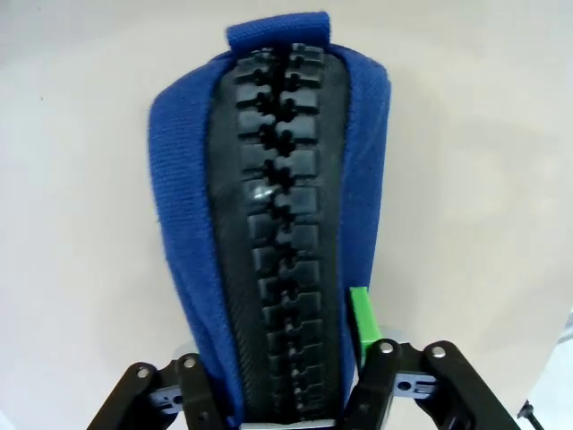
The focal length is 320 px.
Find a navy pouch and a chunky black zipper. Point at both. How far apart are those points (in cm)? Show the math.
Navy pouch: pixel (267, 138), depth ≈ 7.2 cm
Chunky black zipper: pixel (273, 187), depth ≈ 7.2 cm
Gap across the image ≈ 1.1 cm
Depth gap = 7.2 − 7.2 = 0.0 cm
Straight-line distance = √(gap across the image² + depth gap²) = √(1.1² + 0.0²) = 1.1 cm
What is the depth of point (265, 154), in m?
0.071
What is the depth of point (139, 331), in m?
0.183
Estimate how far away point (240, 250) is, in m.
0.073
